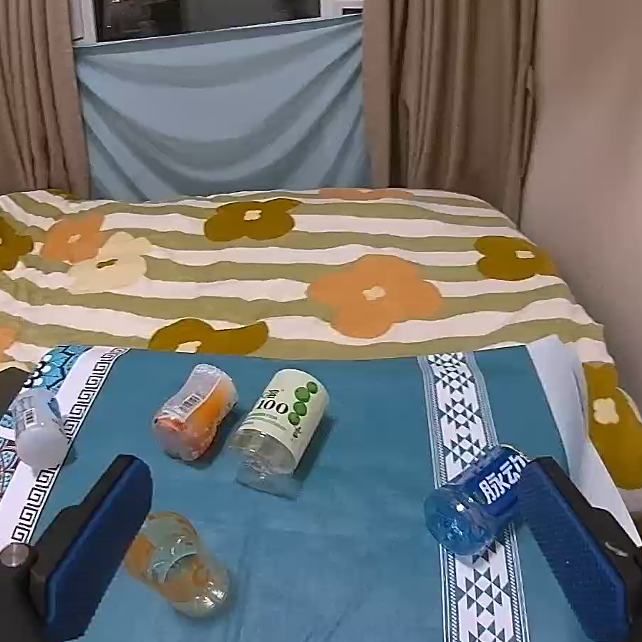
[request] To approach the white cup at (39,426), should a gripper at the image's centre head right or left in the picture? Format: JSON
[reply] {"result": "left"}
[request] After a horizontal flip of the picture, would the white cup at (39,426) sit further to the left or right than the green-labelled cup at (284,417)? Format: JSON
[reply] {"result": "right"}
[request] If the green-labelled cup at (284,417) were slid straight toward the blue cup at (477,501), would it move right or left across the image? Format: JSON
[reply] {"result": "right"}
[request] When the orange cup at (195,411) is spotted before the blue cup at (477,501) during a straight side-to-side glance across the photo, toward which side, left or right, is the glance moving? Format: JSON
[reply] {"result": "right"}
